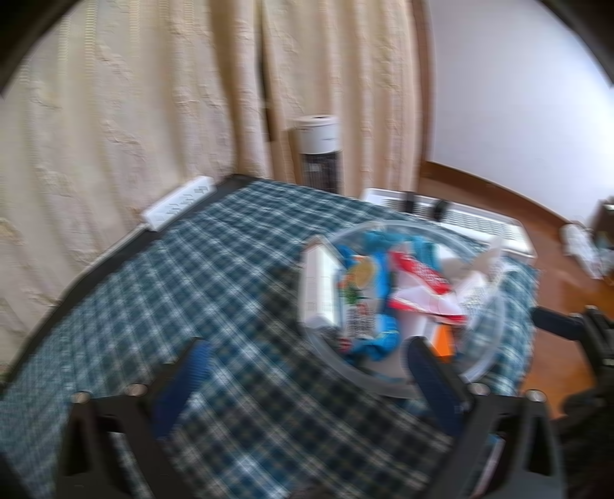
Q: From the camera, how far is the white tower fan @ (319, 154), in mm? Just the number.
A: 597
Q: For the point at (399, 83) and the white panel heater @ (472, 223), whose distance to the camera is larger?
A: point at (399, 83)
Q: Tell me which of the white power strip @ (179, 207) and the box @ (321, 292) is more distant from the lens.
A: white power strip
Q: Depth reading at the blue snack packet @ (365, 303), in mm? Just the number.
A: 172
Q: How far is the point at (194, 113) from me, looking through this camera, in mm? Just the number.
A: 380
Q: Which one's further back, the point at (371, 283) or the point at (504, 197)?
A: point at (504, 197)
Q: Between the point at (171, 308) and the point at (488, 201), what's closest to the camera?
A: point at (171, 308)
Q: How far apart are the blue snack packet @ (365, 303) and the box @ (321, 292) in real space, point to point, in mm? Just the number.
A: 37
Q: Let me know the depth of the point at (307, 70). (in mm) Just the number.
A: 512
